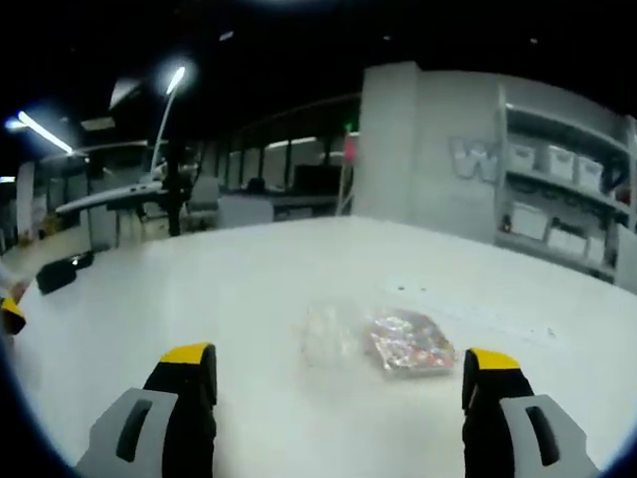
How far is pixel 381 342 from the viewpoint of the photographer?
0.161 meters

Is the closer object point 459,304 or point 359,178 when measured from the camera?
point 459,304

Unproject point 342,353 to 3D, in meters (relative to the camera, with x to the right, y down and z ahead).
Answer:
(0.019, 0.096, 0.168)

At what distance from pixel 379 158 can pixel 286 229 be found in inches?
96.54

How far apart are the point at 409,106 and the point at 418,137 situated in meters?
0.466

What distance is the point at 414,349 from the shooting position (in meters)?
0.144

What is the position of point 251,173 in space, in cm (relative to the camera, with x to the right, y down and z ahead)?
(-146.6, -143.6, 457.8)

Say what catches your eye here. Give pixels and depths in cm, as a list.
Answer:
- resealable bag [380,341]: 16.3 cm

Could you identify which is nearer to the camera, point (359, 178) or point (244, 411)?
point (244, 411)

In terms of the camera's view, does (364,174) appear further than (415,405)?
Yes

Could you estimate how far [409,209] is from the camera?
8.329 feet

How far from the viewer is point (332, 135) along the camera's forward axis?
3.338m

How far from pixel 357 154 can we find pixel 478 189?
1660 millimetres

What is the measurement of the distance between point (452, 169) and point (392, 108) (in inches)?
45.13

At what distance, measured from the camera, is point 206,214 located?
9.317 feet

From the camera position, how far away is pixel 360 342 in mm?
183

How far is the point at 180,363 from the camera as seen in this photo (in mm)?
75

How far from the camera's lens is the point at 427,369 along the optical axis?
0.131m
